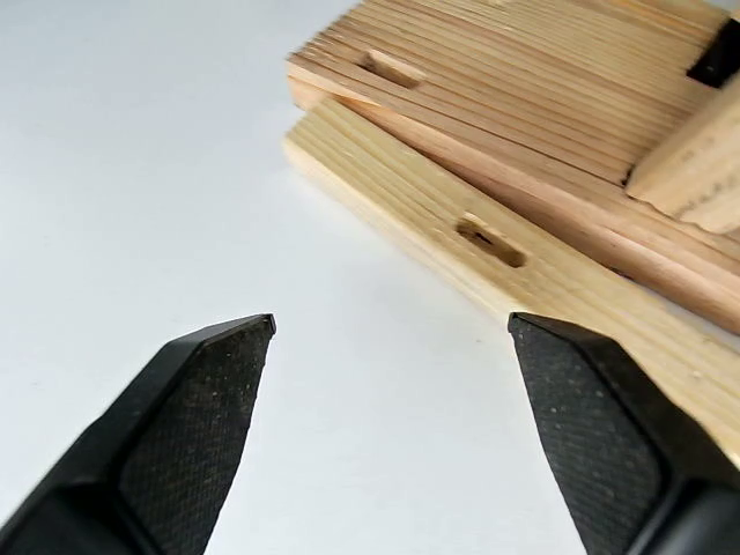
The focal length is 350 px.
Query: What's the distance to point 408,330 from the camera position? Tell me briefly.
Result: Point 408,330 is at a depth of 146 millimeters.
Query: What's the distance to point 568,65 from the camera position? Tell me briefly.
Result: Point 568,65 is at a depth of 173 millimeters.
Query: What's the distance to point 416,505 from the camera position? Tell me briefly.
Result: Point 416,505 is at a depth of 122 millimeters.
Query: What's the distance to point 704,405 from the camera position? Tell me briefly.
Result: Point 704,405 is at a depth of 115 millimeters.
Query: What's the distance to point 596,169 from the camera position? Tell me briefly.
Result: Point 596,169 is at a depth of 146 millimeters.
